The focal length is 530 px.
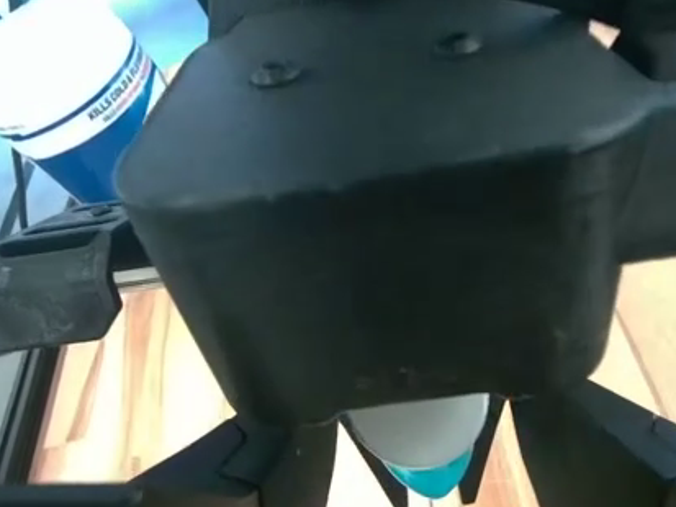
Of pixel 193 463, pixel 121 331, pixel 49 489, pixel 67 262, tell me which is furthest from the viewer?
pixel 121 331

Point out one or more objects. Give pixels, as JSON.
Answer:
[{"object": "white cap", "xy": [418, 440]}]

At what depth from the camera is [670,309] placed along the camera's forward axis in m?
0.305

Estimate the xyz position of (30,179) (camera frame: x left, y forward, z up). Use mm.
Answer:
(1398, 2538, 338)

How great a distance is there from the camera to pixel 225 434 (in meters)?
0.071

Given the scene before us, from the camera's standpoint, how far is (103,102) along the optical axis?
34.2 centimetres

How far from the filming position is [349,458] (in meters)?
0.331

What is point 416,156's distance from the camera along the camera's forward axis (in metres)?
0.044

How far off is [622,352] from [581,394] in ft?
0.860

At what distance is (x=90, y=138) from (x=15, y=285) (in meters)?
0.267

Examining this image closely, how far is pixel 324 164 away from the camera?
4.5 cm

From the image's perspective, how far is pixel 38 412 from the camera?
0.447 metres

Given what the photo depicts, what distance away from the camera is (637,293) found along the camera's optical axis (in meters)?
0.319

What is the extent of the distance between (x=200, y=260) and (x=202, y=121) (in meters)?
0.014

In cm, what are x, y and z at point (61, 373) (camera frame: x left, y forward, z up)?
(23.7, 47.1, -10.4)

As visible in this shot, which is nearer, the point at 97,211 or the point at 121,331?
the point at 97,211

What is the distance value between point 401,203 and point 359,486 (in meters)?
0.310

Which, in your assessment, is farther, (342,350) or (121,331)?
(121,331)
